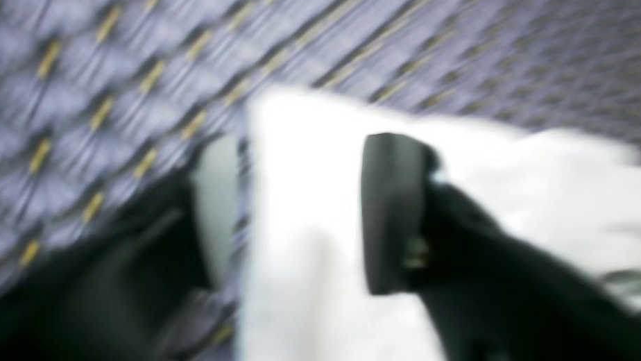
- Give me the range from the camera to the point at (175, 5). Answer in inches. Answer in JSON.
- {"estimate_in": 6.3}
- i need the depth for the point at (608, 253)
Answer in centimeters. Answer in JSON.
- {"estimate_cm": 28.6}
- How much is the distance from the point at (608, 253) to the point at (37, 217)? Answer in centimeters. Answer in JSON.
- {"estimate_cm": 35.4}
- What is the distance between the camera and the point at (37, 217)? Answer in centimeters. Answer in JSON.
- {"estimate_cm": 13.5}
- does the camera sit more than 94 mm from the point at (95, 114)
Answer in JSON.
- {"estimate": true}
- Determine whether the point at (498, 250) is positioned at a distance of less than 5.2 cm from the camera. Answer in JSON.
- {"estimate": false}
